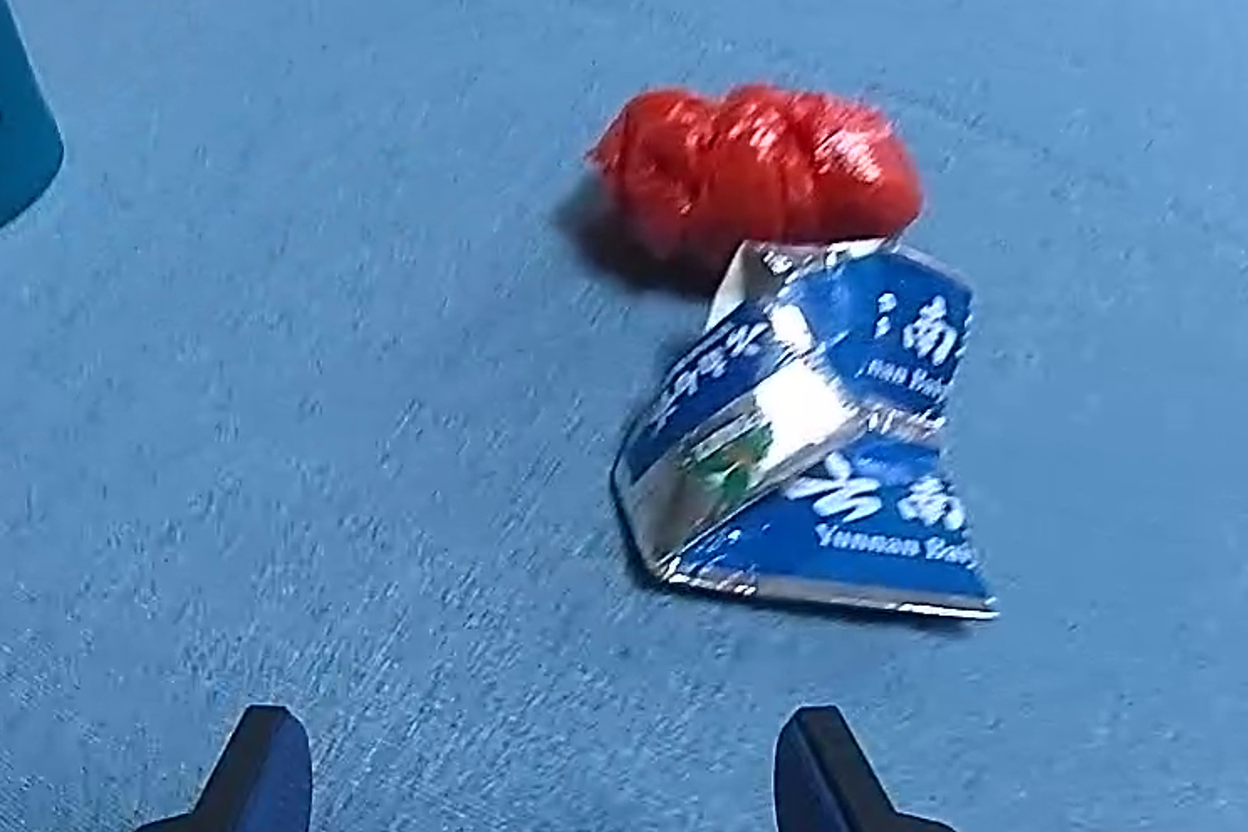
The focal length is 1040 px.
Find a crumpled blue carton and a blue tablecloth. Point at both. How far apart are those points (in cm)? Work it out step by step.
Crumpled blue carton: at (812, 448), depth ≈ 20.8 cm
Blue tablecloth: at (368, 155), depth ≈ 30.0 cm
Difference across the image ≈ 14.0 cm
Depth difference = 30.0 − 20.8 = 9.2 cm
Straight-line distance = √(difference across the image² + depth difference²) = √(14.0² + 9.2²) = 16.8 cm
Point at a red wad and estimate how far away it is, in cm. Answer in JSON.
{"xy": [752, 161], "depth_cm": 23.4}
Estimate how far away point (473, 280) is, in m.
0.27
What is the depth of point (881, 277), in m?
0.22
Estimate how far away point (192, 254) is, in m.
0.28
